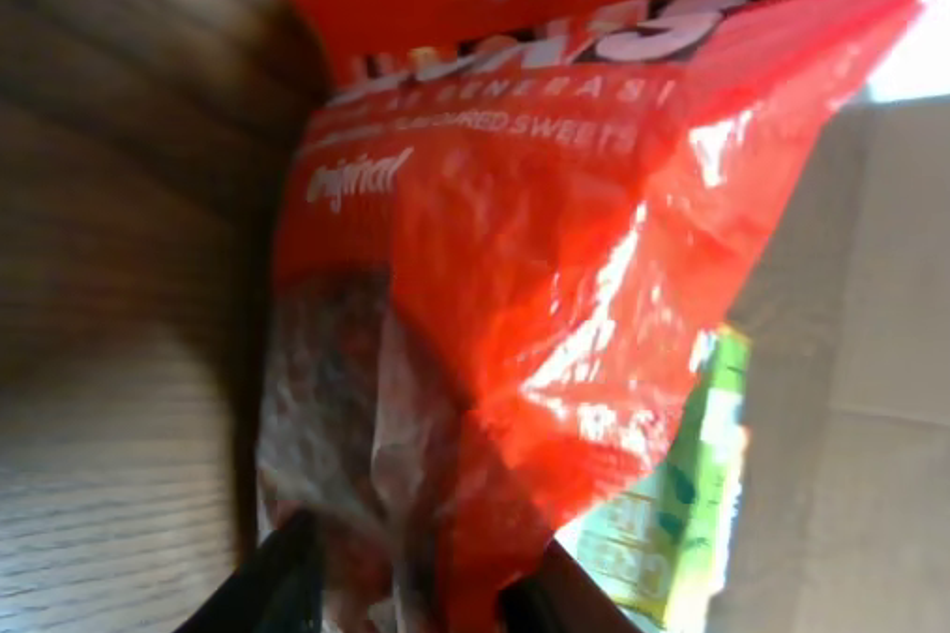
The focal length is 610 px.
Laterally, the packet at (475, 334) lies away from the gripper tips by 1.0 cm right.
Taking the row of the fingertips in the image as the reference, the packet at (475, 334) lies above it.
